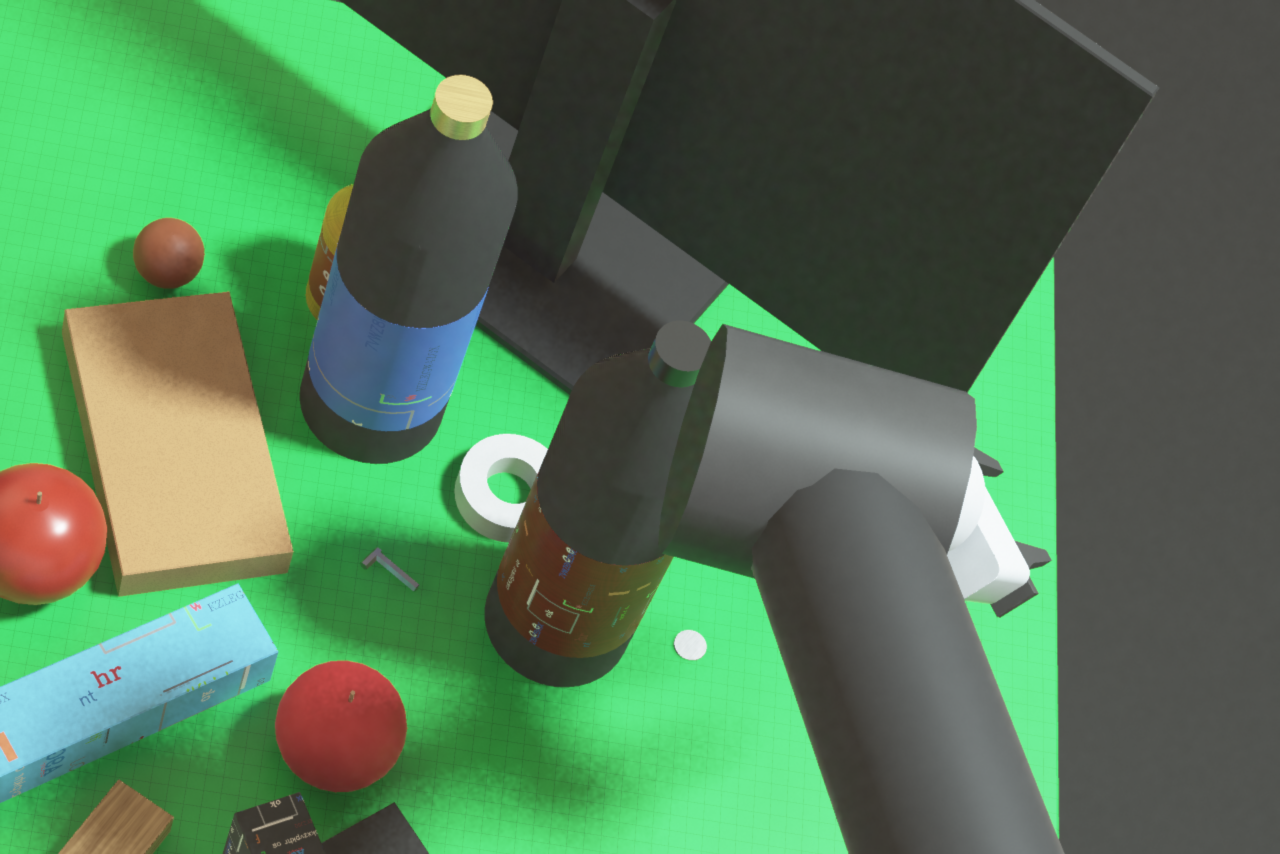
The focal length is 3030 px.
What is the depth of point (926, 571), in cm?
130.0
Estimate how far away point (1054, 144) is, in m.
1.589
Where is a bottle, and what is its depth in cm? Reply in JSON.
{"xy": [595, 517], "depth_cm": 159.9}
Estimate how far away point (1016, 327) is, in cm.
197.3
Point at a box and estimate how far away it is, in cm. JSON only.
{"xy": [175, 443], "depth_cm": 175.5}
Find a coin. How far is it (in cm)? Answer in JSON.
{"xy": [690, 645], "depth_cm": 179.6}
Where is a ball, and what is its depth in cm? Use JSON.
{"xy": [168, 253], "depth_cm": 180.5}
